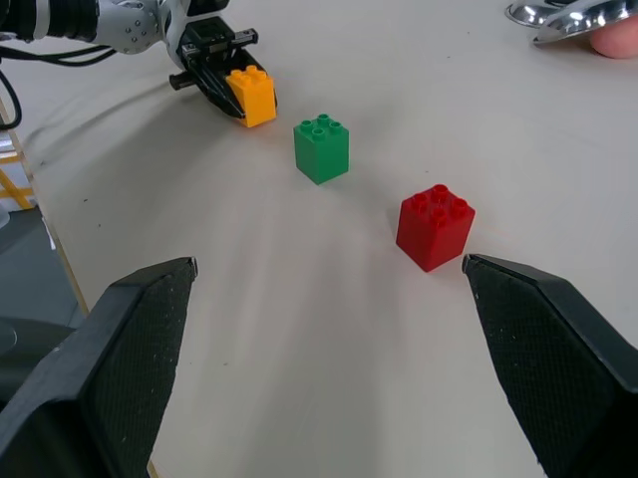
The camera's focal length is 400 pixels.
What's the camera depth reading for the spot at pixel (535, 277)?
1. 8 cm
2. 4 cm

1

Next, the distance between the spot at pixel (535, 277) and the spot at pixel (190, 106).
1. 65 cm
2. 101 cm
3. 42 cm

3

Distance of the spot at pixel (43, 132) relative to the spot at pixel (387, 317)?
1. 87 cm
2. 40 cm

2

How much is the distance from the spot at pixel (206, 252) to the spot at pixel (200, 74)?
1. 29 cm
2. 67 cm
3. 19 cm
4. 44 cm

3

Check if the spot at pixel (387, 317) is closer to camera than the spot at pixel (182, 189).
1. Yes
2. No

1

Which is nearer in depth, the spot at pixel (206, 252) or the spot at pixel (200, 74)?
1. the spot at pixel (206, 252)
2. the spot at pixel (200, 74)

1

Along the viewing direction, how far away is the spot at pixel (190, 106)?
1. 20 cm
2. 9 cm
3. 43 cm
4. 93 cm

3

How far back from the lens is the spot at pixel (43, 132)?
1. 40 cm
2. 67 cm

1

